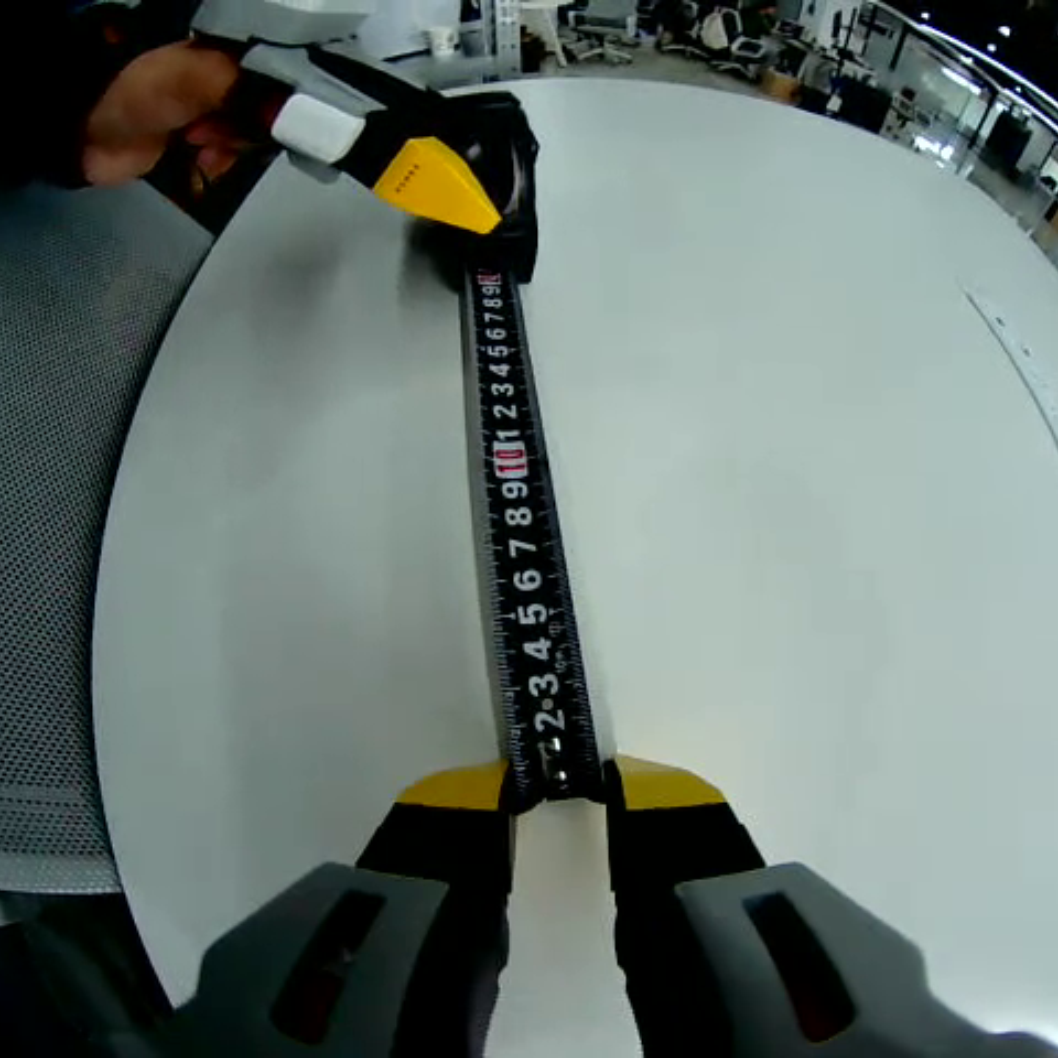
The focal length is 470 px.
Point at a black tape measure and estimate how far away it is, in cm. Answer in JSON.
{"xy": [536, 655], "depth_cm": 12.2}
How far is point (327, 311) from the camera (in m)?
0.192
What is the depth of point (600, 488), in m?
0.156
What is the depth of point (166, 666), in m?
0.134
